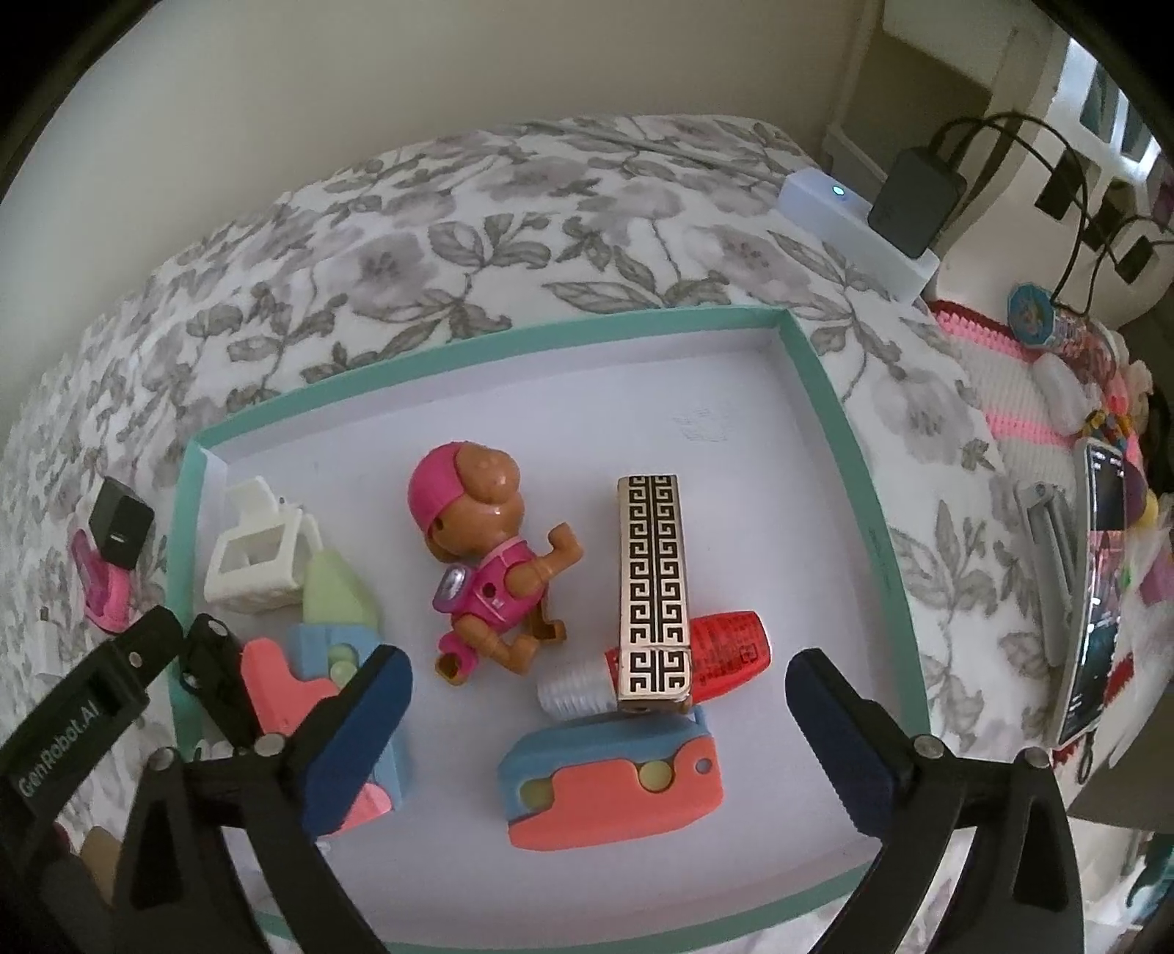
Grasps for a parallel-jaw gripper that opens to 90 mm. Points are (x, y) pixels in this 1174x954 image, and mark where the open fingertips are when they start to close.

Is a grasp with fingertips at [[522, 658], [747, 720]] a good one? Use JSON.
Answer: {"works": true}

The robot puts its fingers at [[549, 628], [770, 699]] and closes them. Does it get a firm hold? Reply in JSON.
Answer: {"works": true}

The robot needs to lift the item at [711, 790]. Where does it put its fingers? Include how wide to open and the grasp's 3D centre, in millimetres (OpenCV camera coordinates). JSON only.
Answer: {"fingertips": [[527, 633], [750, 719]], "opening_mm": 83, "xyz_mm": [15, 55, 143]}

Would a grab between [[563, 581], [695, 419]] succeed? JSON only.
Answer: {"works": false, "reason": "finger_hits_object"}

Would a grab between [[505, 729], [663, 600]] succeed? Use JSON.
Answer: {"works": false, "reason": "slips"}

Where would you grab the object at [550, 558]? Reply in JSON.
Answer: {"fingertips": [[421, 625], [573, 500]]}

